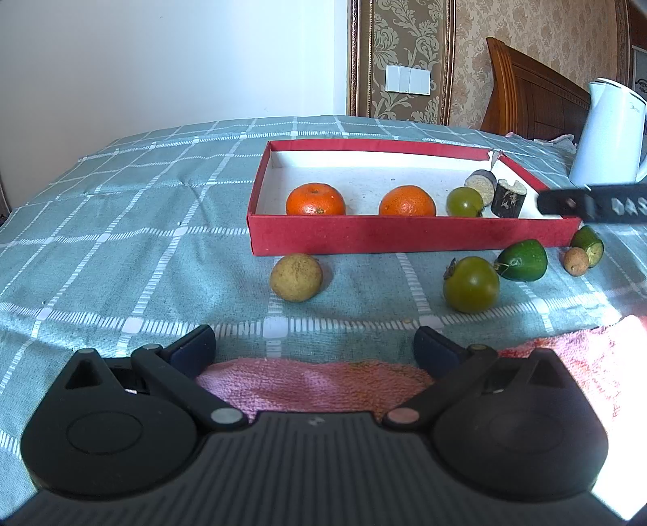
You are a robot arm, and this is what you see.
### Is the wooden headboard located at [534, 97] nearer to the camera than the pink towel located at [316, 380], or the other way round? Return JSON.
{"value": "pink towel"}

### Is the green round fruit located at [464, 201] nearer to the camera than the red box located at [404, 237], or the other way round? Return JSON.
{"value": "red box"}

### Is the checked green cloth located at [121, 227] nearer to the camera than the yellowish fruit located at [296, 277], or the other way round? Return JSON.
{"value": "yellowish fruit"}

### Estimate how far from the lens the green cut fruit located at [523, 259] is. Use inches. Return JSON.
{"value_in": 7.0}

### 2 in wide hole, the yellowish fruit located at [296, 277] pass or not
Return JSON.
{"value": true}

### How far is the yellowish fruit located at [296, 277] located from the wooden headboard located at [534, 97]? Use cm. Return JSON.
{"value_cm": 141.7}

